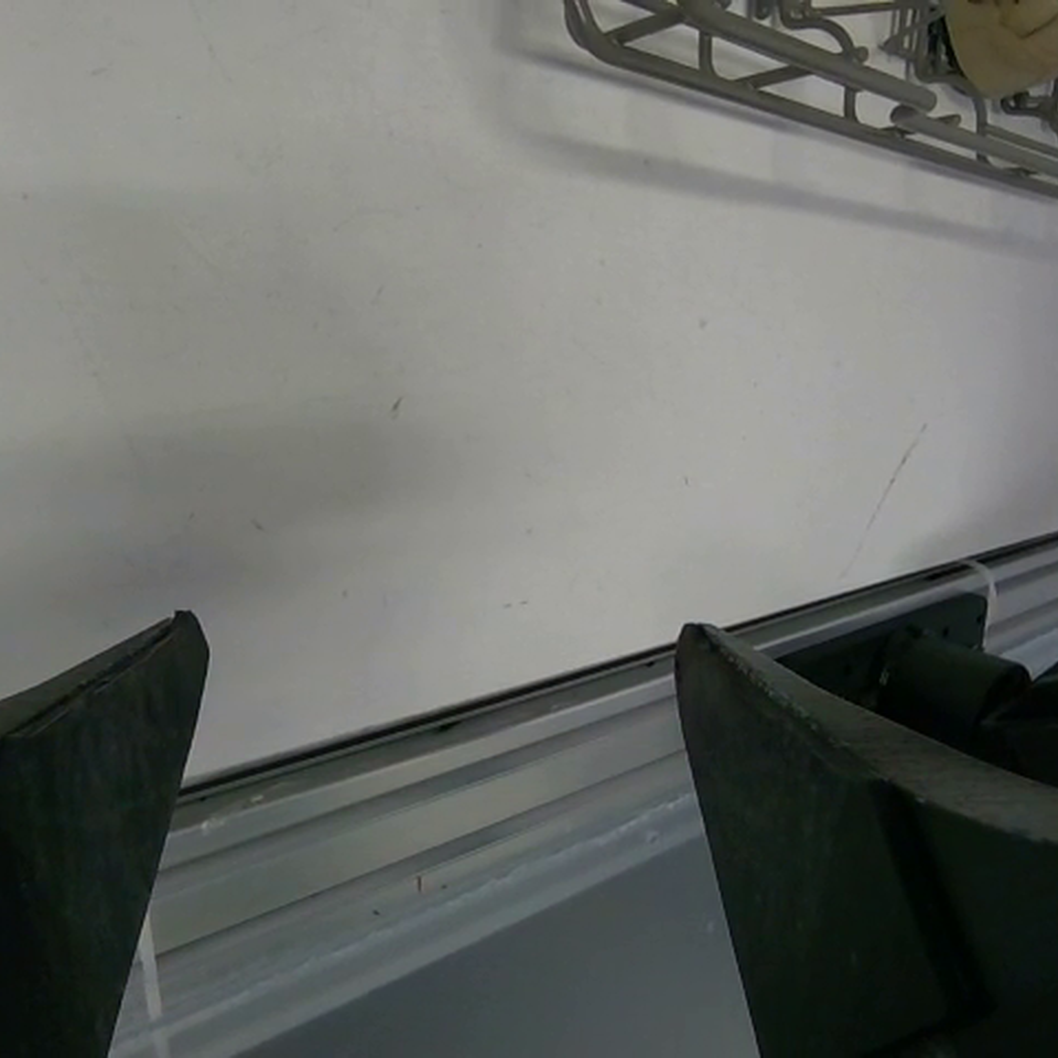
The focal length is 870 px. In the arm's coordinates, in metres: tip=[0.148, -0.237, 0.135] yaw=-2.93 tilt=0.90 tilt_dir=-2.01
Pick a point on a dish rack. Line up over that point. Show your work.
Dish rack: pixel (902, 100)
Spot straight below the gripper: (190, 520)
Error right in the picture ≈ 0.183 m
Error up in the picture ≈ 0.121 m
Picture right, in the arm's axes = (cos(yaw), sin(yaw)) = (cos(-2.93), sin(-2.93)) = (-0.978, -0.210)
Picture up, in the arm's axes = (-sin(yaw), cos(yaw)) = (0.210, -0.978)
Move = error right · picture right + error up · picture up = 0.183 · (-0.978, -0.210) + 0.121 · (0.210, -0.978) = (-0.154, -0.157) m
Goal = tip + move = (0.148, -0.237) + (-0.154, -0.157) = (-0.006, -0.394) m
Distance to move = √((-0.154)² + (-0.157)²) = 0.220 m
Already lined up (within 0.02 m)? 0.220 ≥ 0.02, so no
